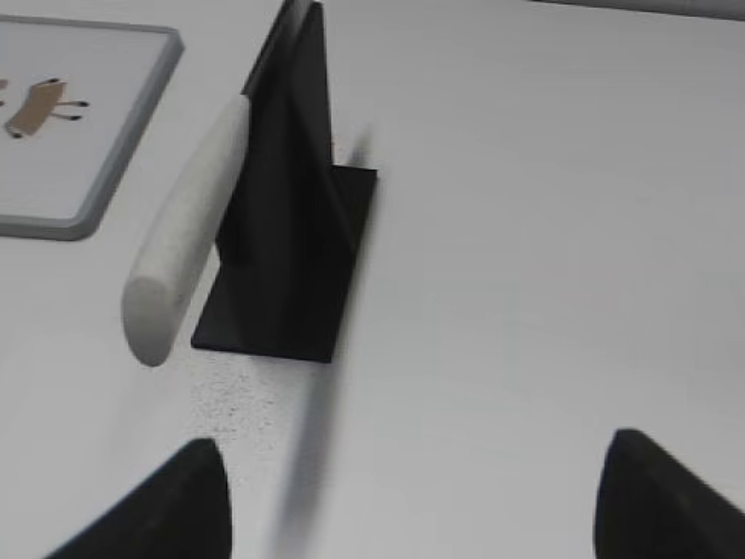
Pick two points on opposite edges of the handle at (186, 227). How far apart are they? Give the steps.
Actual size ≈ 2.2 cm
Endpoints: (157, 215), (214, 238)
Apparent size = √((214 − 157)² + (238 − 215)²) = 61 px
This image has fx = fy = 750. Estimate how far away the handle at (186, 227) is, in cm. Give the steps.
Distance = focal length × actual size / apparent size = 750 × 2.2 / 61 = 27.0 cm
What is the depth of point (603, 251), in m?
0.47
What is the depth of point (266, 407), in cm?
39.5
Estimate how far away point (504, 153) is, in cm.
52.1
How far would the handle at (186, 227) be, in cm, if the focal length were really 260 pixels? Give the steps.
Distance = focal length × actual size / apparent size = 260 × 2.2 / 61 = 9.4 cm
